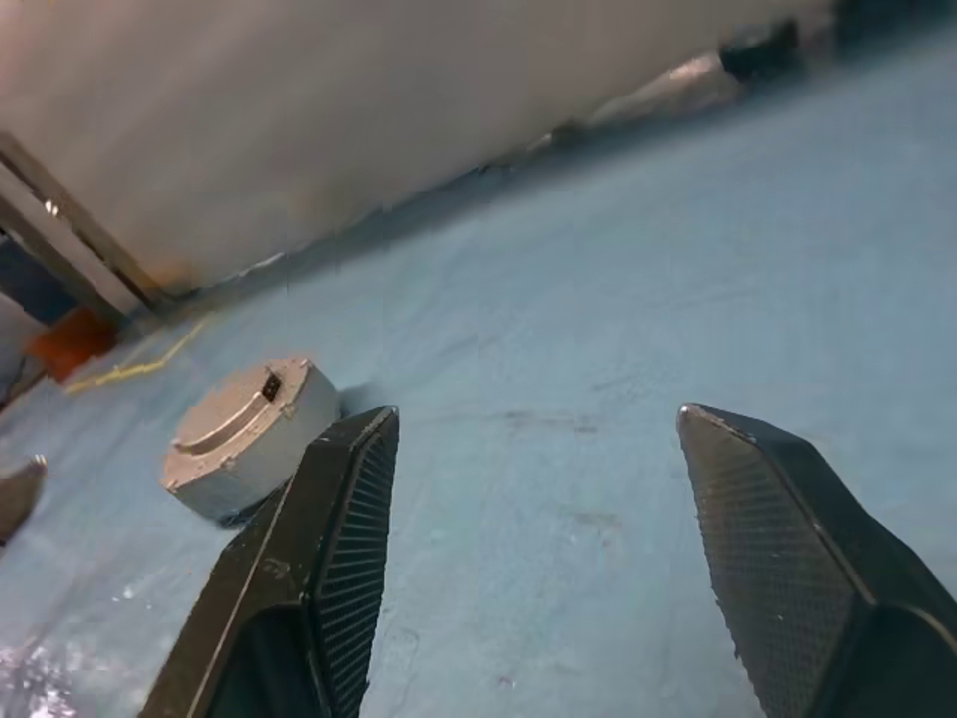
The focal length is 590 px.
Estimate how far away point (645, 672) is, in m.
0.14
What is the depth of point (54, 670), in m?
0.29
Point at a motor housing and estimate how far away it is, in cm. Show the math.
Pixel: (247, 449)
Opposite edges: (181, 500), (314, 367)
Apparent size = sqrt((314 - 181)^2 + (500 - 367)^2) = 188 px
True size: about 9.1 cm
Depth = focal length * true size / apparent size = 590 * 9.1 / 188 = 28.6 cm
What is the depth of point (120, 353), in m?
0.88
